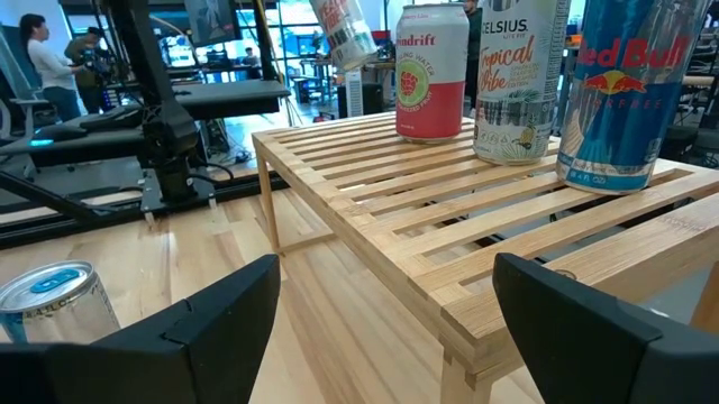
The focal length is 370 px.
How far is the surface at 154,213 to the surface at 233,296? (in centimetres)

64.8 centimeters

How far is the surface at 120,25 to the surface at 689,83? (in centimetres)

255.8 centimeters

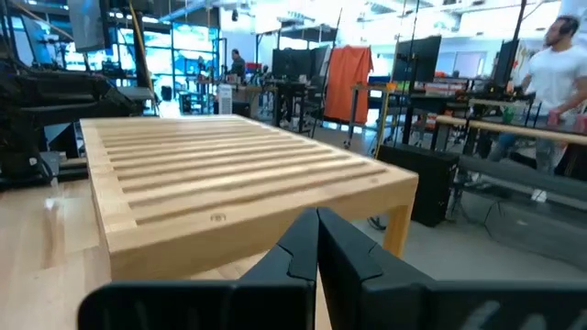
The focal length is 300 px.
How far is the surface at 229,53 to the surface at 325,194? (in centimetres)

541.3 centimeters

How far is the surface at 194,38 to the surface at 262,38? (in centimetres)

116.0 centimeters

